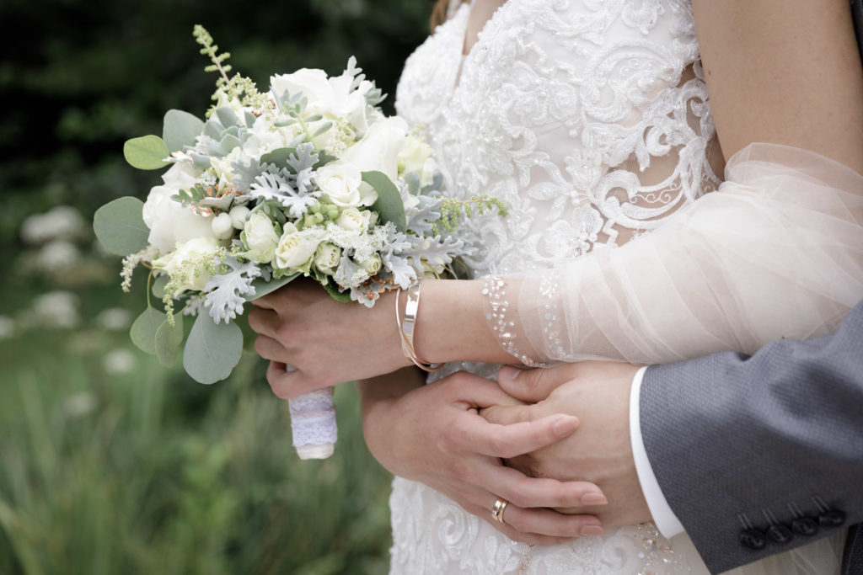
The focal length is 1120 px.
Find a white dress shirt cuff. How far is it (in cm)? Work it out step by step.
Location: (646, 470)
Endpoints: (633, 379), (667, 537)
Apparent span = √((667 − 633)² + (537 − 379)²) = 162 px
Actual span ≈ 9.9 cm
Depth = focal length × actual span ÷ apparent span = 1120 × 9.9 ÷ 162 = 68.4 cm
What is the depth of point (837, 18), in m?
0.665
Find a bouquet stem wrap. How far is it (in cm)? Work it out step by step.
Location: (314, 424)
Endpoints: (314, 391), (314, 459)
Apparent span = 459 − 391 = 68 px
Actual span ≈ 5.3 cm
Depth = focal length × actual span ÷ apparent span = 1120 × 5.3 ÷ 68 = 87.3 cm
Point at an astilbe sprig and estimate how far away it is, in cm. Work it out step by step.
Location: (465, 210)
Endpoints: (434, 223), (501, 201)
Apparent span = √((501 − 434)² + (223 − 201)²) = 71 px
Actual span ≈ 4.9 cm
Depth = focal length × actual span ÷ apparent span = 1120 × 4.9 ÷ 71 = 77.3 cm
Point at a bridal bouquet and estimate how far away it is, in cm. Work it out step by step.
Location: (276, 215)
Endpoints: (124, 288), (421, 140)
Apparent span = √((421 − 124)² + (288 − 140)²) = 332 px
Actual span ≈ 23.0 cm
Depth = focal length × actual span ÷ apparent span = 1120 × 23.0 ÷ 332 = 77.6 cm
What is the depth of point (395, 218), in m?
0.766
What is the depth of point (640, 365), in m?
0.717
